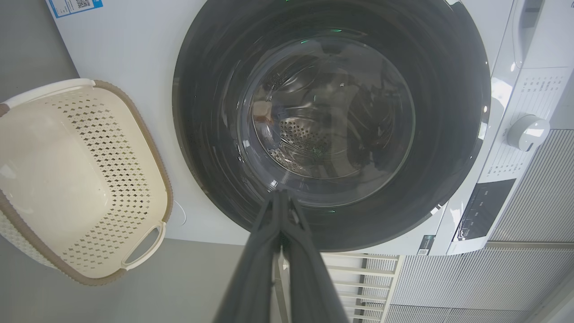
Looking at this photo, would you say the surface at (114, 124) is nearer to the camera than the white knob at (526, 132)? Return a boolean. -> False
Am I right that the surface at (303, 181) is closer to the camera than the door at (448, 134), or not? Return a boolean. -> False
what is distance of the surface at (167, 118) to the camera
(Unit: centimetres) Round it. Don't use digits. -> Forty centimetres
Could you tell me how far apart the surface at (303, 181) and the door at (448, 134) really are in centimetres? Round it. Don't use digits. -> Twenty-five centimetres
